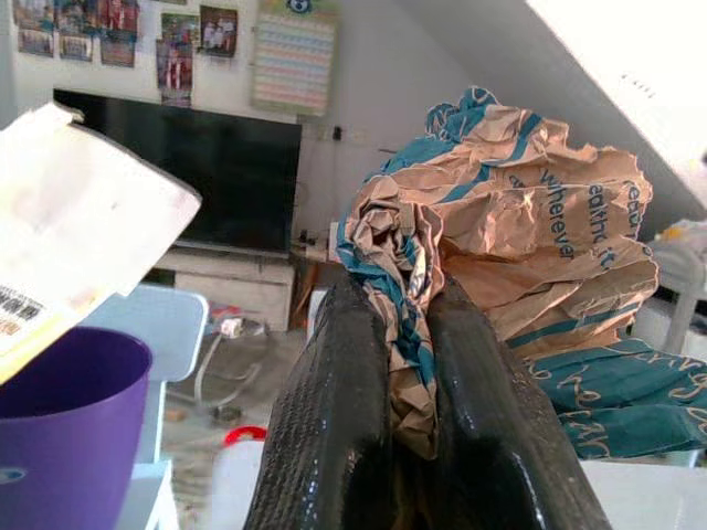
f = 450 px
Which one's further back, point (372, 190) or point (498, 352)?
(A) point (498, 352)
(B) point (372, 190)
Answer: B
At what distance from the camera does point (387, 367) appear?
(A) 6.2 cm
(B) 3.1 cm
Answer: A
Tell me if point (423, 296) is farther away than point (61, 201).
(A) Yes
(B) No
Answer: B
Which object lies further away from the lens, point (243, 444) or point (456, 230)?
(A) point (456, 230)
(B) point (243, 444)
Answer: B
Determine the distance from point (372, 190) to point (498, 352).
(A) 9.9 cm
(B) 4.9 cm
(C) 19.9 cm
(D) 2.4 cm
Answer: B
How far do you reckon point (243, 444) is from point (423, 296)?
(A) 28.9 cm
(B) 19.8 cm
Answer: A
